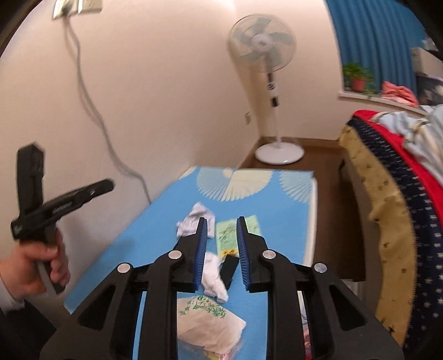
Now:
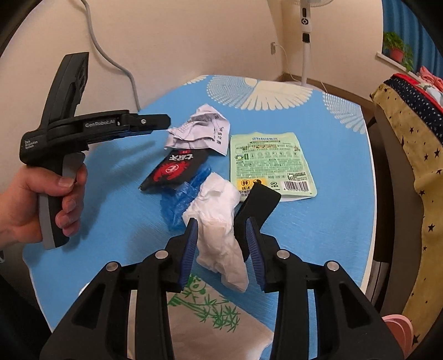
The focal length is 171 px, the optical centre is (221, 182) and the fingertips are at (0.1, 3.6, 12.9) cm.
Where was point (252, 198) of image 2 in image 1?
[227, 261]
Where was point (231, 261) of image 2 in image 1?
[219, 288]
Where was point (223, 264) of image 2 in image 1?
[215, 290]
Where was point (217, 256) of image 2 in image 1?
[212, 287]
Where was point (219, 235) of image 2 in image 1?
[212, 278]
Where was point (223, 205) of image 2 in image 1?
[213, 266]
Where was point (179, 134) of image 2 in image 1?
[184, 227]
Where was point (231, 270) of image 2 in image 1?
[220, 292]
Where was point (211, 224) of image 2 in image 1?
[208, 274]
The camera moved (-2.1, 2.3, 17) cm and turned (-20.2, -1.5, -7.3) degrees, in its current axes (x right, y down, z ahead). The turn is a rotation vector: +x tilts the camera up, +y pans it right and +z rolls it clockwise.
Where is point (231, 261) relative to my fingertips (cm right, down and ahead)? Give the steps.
Same point in image 1: (219, 288)
Lens distortion: too large to triangulate
Depth ≈ 11.5 cm
Right of the camera ≈ 0.8 cm
Down from the camera ≈ 5.8 cm
From the fingertips = (right, down, depth) - fingertips = (0.8, 5.8, 11.5) - (0.1, 3.6, 12.9) = (0.7, 2.2, -1.4) cm
Between the fingers? maybe
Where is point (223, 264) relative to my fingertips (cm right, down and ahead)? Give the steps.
Same point in image 1: (215, 290)
Lens distortion: too large to triangulate
Depth ≈ 11.4 cm
Right of the camera ≈ 0.2 cm
Down from the camera ≈ 6.0 cm
From the fingertips = (right, down, depth) - fingertips = (0.2, 6.0, 11.4) - (0.1, 3.6, 12.9) = (0.1, 2.4, -1.5) cm
Between the fingers? no
